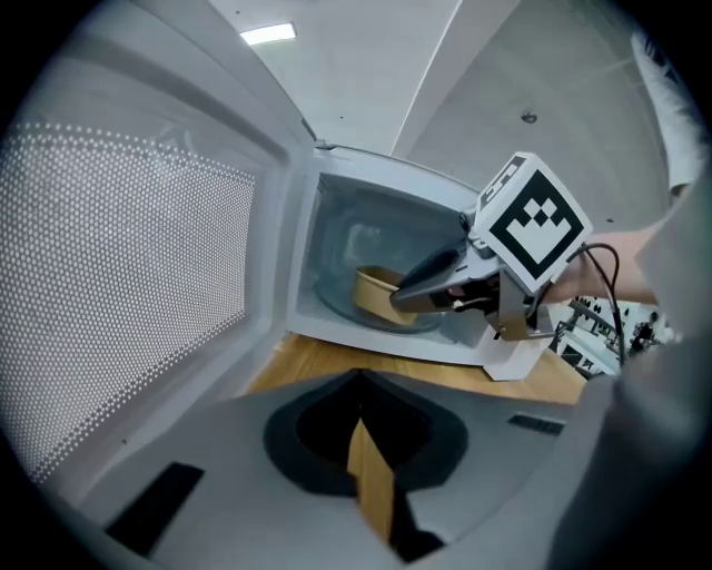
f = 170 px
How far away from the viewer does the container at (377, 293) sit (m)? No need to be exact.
Depth: 0.21 meters.
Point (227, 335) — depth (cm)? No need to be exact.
About 11 centimeters.
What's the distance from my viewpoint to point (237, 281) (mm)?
About 109 millimeters.
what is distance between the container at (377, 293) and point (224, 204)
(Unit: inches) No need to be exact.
About 7 inches apart.
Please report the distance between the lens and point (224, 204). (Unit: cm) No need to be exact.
Point (224, 204) sits about 8 centimeters away.
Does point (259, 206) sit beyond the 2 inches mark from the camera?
yes
